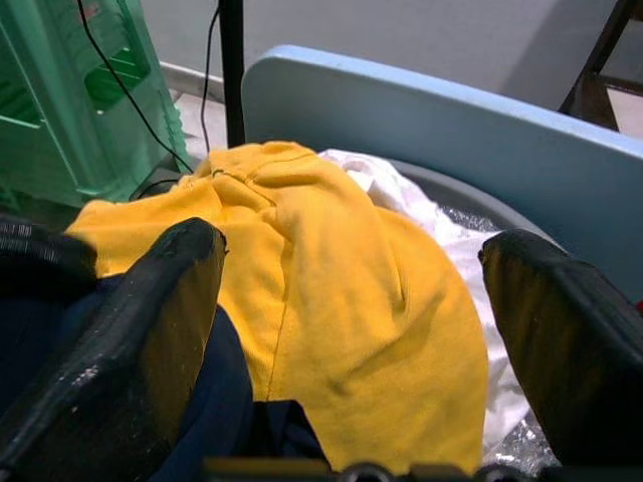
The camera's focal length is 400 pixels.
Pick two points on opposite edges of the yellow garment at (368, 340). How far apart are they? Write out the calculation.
True span ≈ 19.4 cm
Endpoints: (179, 185), (481, 434)
Apparent span = √((481 - 179)² + (434 - 185)²) = 391 px
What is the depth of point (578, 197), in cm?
25.9
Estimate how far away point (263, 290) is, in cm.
18.9
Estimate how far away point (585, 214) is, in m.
0.264
